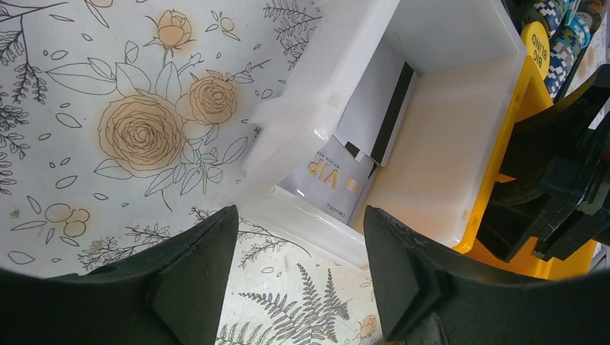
how far away is pixel (449, 106) from the camera in this shot
In inches, please.
8.7 inches
please estimate depth for pixel (134, 163)
In inches, please.
6.0 inches
Compute the norm of the vector from pixel (570, 67) to pixel (498, 325). In inches, please.
13.6 inches
Which would the camera see as farther away: pixel (312, 218) or pixel (540, 152)?
pixel (540, 152)
